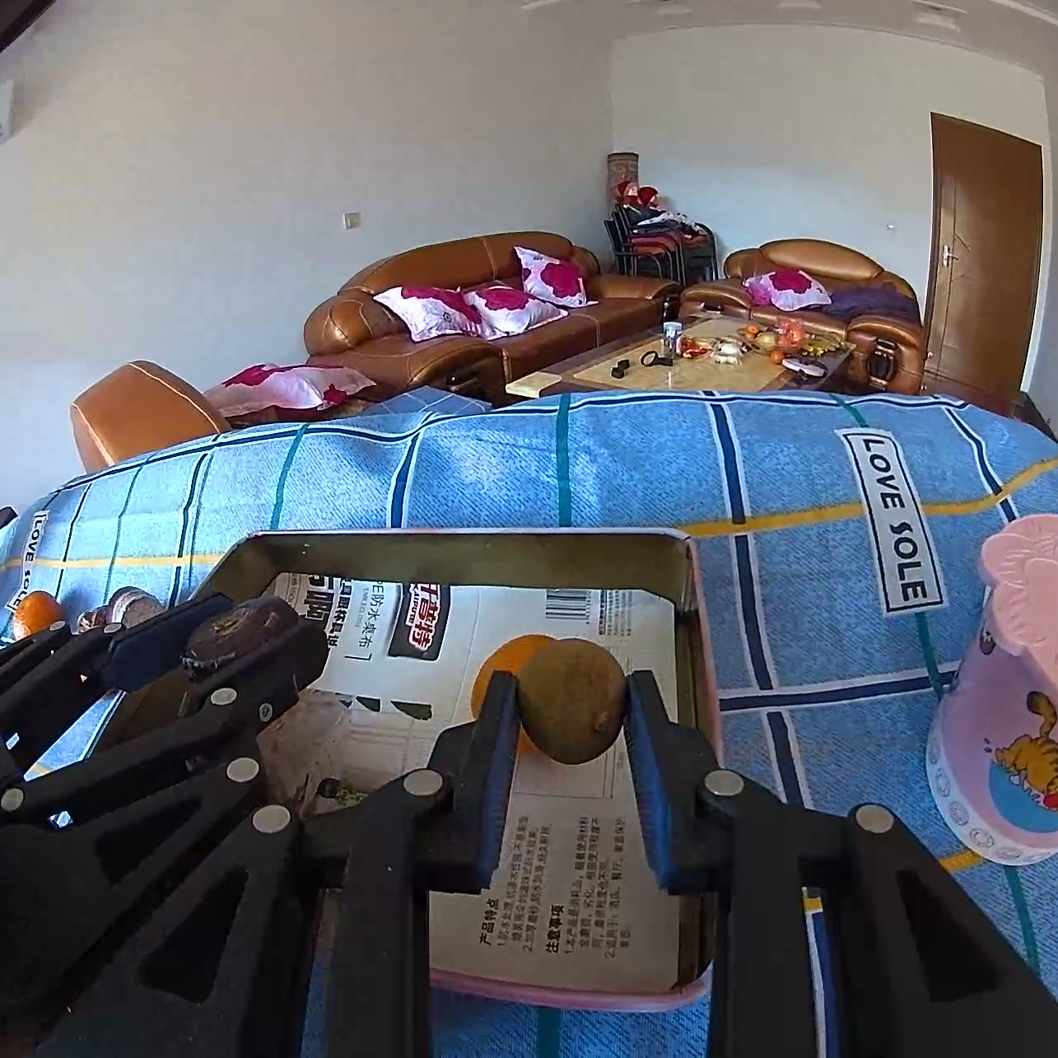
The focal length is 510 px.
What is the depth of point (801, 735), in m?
0.160
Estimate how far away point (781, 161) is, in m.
2.689
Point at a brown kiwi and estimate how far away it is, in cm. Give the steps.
Pixel: (571, 684)
Edge pixels: (571, 639), (571, 764)
Size in pixels = 764 - 639 = 125 px
Physical size ~ 2.9 cm
Distance from the camera = focal length * physical size / size in pixels = 510 * 2.9 / 125 = 11.8 cm
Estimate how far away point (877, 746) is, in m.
0.151
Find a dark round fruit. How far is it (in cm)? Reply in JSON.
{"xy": [252, 625], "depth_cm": 12.1}
